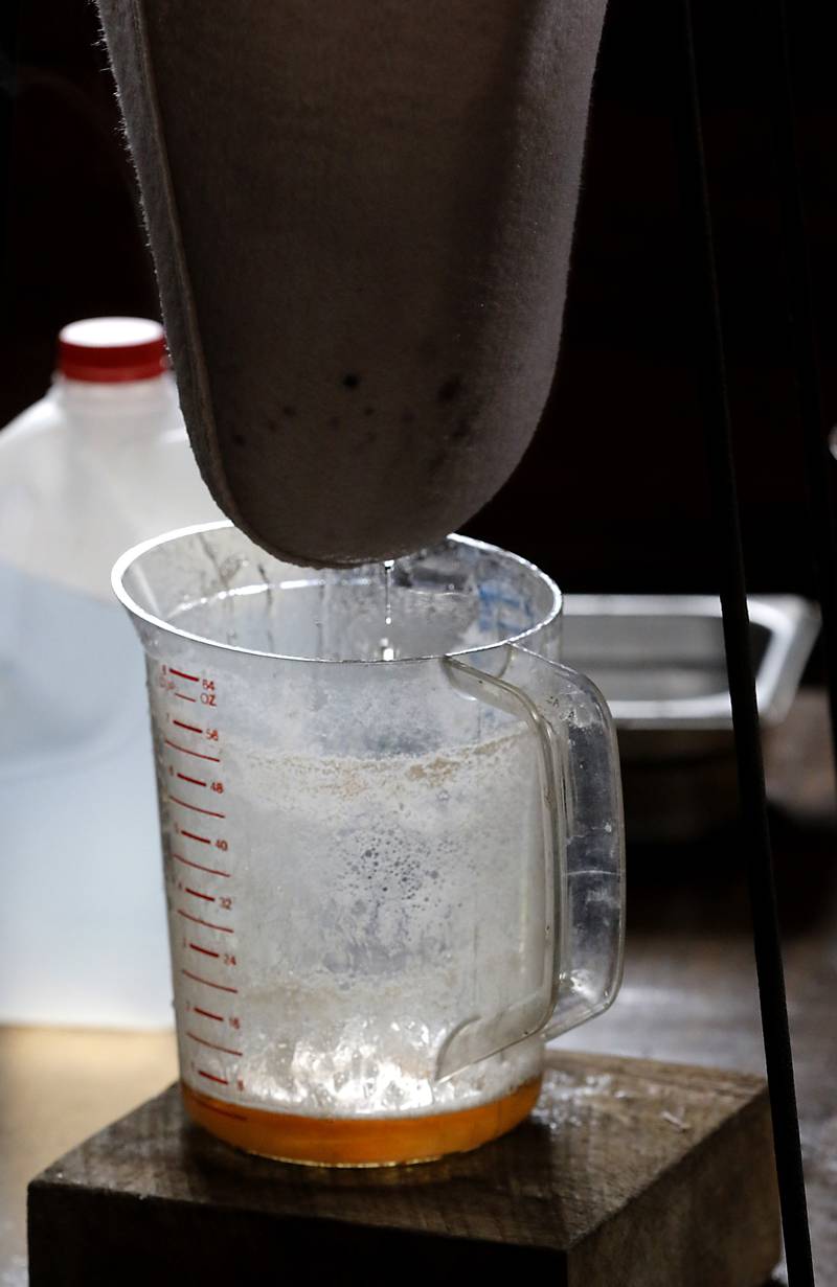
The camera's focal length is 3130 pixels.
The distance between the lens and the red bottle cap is 121.7 cm.
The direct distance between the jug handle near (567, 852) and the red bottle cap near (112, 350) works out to 35.9 cm.
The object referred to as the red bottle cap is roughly 4.2 cm long.
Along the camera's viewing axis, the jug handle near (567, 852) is 95.2 cm out.
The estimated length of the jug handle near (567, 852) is 11.1 cm.
